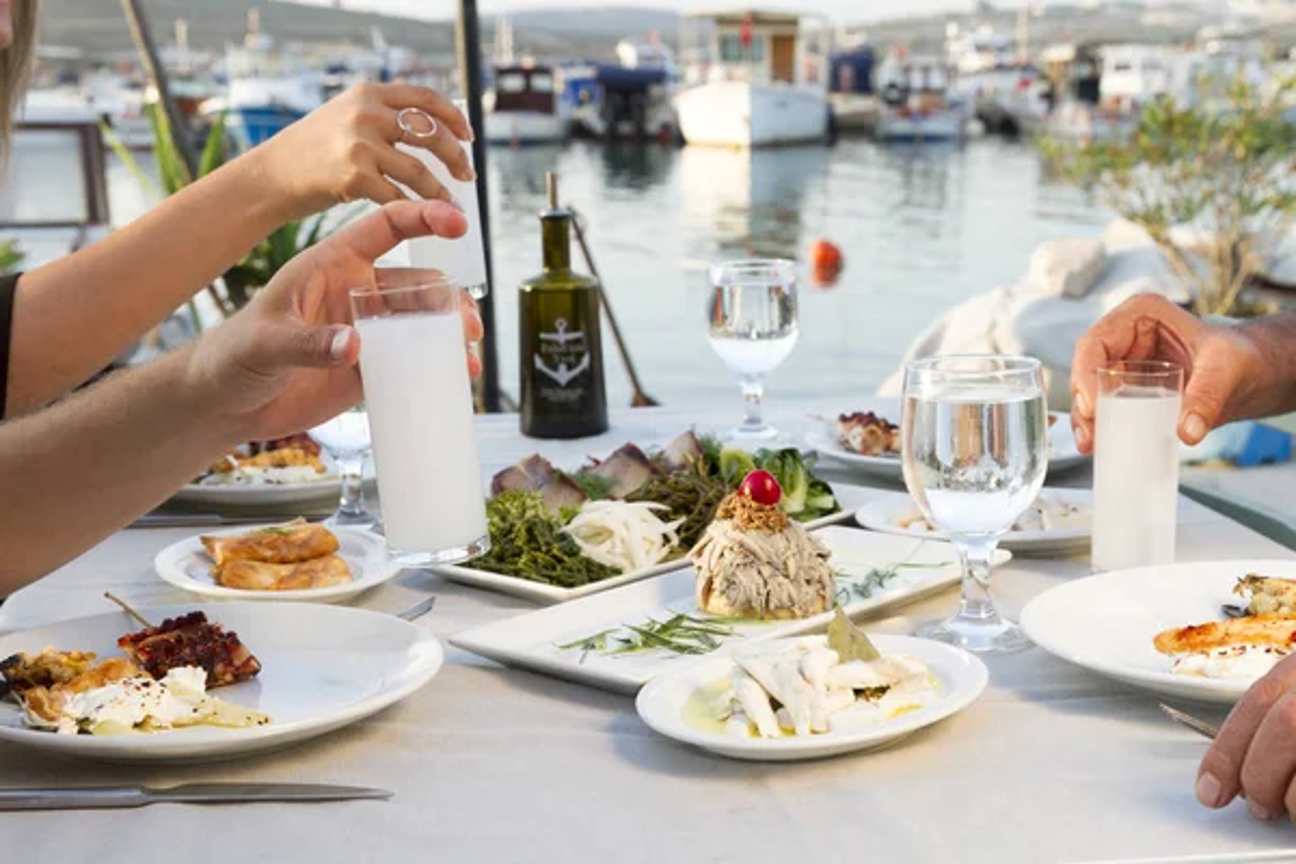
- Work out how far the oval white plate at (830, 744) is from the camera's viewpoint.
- Around 1.237 m
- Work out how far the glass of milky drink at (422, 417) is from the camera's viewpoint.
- Around 1.392 m
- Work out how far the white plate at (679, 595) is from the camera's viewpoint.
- Around 1.530 m
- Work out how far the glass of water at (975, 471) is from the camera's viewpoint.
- Around 1.414 m
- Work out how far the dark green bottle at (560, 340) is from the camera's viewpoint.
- Around 2.081 m
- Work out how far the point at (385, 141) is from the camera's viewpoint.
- Around 1.608 m
